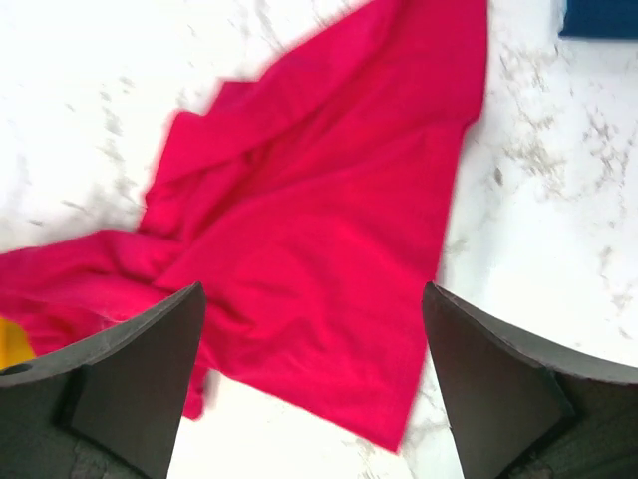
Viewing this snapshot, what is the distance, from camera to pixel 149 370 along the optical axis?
0.100 meters

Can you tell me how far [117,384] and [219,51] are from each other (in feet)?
1.176

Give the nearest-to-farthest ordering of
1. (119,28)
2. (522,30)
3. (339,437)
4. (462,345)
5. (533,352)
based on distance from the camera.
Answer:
(533,352)
(462,345)
(522,30)
(339,437)
(119,28)

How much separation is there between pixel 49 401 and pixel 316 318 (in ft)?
0.967

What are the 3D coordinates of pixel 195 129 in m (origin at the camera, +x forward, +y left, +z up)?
(0.362, 0.113, 0.104)

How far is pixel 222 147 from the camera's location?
363 mm

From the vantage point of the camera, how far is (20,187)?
0.485 meters

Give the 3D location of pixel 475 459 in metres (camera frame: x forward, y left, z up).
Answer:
(0.102, -0.042, -0.058)

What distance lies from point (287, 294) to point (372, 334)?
85 mm

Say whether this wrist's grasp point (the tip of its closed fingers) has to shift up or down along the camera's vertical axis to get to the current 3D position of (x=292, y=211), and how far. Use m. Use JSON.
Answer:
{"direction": "up", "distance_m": 0.047}

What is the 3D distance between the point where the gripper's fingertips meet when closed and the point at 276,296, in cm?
22.1

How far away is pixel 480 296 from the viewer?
30.3 centimetres

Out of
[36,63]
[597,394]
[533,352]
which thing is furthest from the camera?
[36,63]

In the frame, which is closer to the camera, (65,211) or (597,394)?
(597,394)

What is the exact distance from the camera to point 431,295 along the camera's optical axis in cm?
14.0

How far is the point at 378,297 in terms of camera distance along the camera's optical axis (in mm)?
331

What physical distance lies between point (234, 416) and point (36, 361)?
13.80 inches

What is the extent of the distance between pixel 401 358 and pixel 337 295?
0.247ft

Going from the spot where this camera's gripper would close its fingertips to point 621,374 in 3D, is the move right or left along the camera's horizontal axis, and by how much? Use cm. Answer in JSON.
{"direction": "right", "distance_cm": 5.5}

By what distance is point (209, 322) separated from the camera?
379 millimetres

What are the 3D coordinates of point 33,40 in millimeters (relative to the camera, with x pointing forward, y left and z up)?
(456, 336, 237)

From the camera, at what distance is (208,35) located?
0.373 meters

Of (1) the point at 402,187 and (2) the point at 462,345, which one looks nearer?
(2) the point at 462,345

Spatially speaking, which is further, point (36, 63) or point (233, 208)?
point (36, 63)

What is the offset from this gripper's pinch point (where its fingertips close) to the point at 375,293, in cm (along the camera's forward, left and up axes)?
(18.2, -5.1, -2.5)

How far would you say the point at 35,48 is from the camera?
45.7cm

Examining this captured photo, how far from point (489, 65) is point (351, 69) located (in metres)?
0.107
